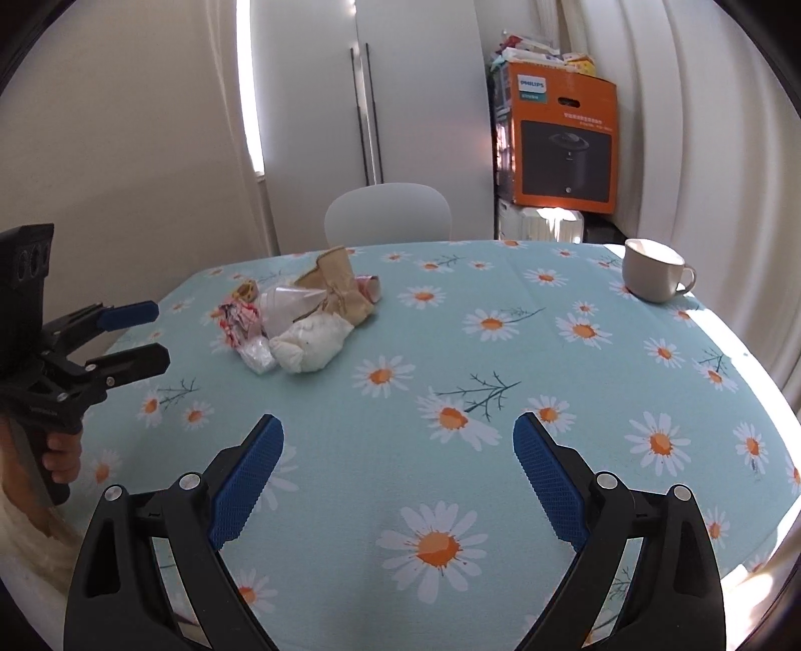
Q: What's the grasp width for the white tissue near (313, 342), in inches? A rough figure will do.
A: 2 inches
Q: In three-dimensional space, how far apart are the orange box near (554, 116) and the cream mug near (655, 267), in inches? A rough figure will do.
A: 32 inches
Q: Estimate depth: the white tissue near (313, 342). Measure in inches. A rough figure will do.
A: 10 inches
